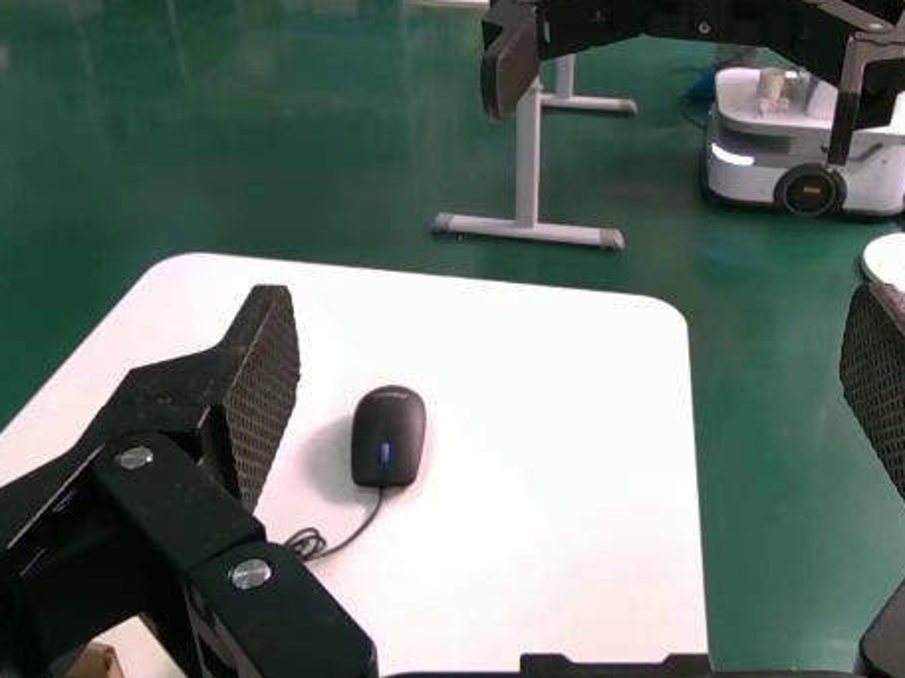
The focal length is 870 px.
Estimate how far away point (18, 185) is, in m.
2.88
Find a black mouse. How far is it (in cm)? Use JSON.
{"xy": [386, 435], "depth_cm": 71.3}
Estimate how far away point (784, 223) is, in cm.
286.4
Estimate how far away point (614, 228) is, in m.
2.79
